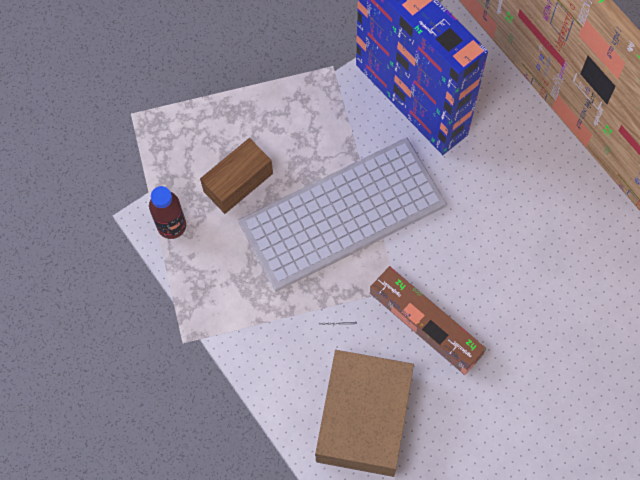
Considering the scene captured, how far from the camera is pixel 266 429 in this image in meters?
1.861

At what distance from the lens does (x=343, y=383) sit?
1.807 m

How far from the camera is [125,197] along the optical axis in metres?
2.745

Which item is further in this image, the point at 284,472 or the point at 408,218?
the point at 284,472

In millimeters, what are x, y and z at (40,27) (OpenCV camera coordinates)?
(-642, -488, 2887)

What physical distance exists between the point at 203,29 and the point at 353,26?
0.343 meters

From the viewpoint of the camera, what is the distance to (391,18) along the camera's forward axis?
1.801m

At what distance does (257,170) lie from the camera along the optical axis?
6.355 ft

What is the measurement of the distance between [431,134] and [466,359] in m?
0.368

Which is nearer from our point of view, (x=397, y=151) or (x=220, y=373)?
(x=397, y=151)

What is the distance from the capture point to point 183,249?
1955mm

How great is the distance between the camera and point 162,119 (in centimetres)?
203.0

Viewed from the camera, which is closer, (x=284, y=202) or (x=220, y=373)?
(x=284, y=202)

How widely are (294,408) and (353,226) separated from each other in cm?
29.6

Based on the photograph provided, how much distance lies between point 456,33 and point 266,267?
46.3 cm

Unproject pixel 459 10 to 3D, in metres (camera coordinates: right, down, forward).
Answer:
(0.232, -0.381, 2.089)

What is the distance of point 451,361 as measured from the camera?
187.6 cm
